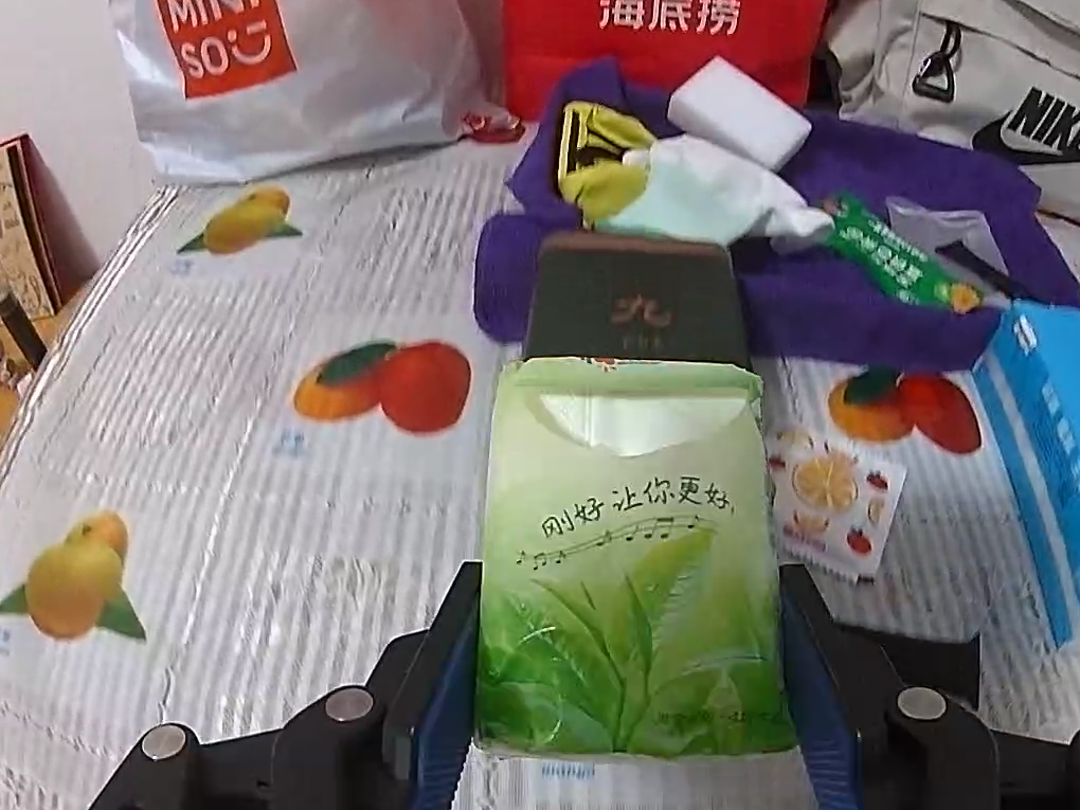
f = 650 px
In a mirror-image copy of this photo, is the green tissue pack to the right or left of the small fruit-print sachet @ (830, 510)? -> right
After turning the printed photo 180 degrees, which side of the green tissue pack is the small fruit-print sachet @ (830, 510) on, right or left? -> left
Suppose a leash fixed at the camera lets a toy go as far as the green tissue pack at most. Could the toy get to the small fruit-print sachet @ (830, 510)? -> no
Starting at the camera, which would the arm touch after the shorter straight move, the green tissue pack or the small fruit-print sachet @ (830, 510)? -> the green tissue pack
